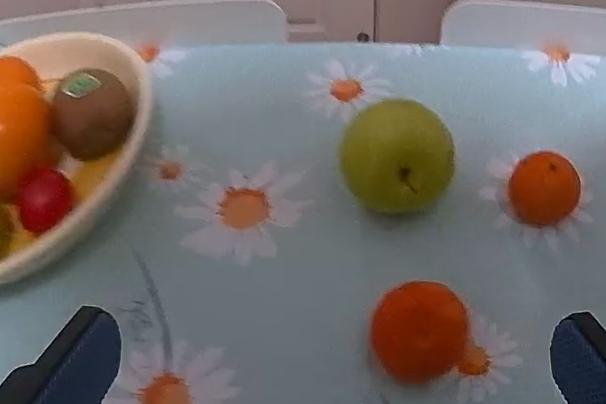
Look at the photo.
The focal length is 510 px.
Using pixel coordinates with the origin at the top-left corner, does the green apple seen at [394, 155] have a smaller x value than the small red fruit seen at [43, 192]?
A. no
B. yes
A. no
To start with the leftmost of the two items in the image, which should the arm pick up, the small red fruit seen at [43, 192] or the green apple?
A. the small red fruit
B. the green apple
A. the small red fruit
